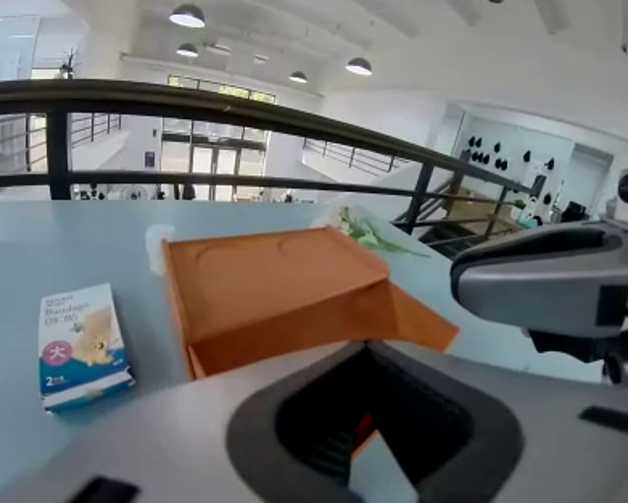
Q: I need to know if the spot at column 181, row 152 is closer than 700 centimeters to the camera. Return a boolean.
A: true
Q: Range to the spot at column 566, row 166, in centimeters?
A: approximately 304.7 centimeters
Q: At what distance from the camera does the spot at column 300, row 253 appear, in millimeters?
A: approximately 314 millimeters
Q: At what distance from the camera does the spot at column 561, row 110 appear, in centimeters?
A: approximately 199.6 centimeters
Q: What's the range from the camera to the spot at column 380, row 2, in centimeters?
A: approximately 258.8 centimeters
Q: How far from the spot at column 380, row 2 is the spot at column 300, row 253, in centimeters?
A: approximately 464.9 centimeters
